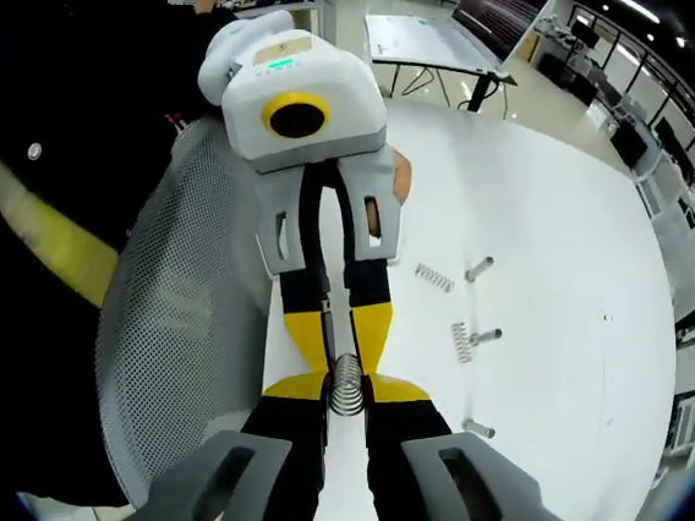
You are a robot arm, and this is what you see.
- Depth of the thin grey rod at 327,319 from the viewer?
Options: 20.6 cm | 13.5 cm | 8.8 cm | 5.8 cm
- 13.5 cm
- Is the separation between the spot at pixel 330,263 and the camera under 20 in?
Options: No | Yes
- Yes
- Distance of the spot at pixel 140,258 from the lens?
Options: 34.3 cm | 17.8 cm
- 17.8 cm
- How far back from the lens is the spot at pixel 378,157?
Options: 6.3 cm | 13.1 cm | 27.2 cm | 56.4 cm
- 13.1 cm
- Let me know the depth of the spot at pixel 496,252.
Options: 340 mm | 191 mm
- 340 mm
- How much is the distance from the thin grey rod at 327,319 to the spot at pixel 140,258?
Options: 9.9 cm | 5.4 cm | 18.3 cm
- 18.3 cm
